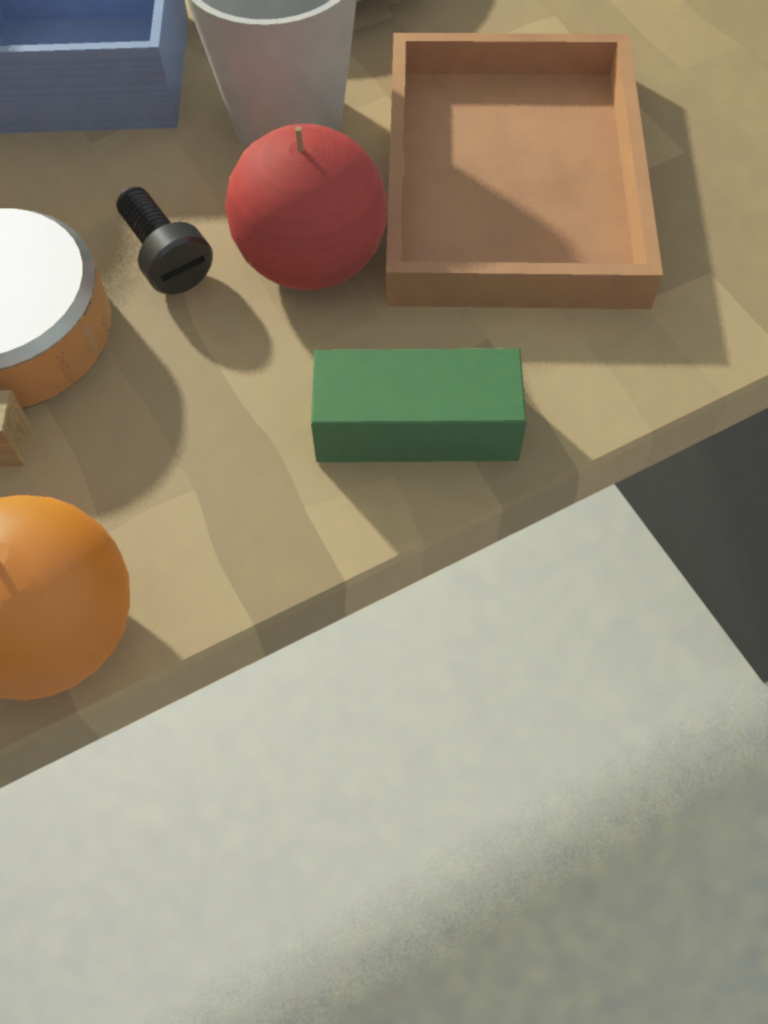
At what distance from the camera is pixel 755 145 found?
1.567 feet

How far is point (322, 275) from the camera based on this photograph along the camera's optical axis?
16.07 inches

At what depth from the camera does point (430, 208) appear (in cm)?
45.7

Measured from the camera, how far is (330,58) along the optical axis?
0.434 meters

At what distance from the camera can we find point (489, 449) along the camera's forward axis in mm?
387

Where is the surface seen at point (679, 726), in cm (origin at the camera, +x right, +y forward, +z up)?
(32.9, 111.7, -23.9)

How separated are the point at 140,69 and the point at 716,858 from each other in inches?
36.91

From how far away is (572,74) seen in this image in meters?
0.499

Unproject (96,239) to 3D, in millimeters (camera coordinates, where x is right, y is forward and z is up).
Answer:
(-130, 454, 123)

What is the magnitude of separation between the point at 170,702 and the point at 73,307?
0.517ft

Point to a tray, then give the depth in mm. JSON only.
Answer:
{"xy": [518, 174], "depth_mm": 466}

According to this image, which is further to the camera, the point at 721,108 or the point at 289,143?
the point at 721,108

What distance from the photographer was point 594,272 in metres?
0.413

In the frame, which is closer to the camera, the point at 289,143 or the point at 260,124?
the point at 289,143

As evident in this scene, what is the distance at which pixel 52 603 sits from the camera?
12.11 inches

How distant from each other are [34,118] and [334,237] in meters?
0.189

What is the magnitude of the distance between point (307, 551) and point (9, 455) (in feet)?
0.403

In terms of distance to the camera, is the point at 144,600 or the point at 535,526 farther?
the point at 535,526
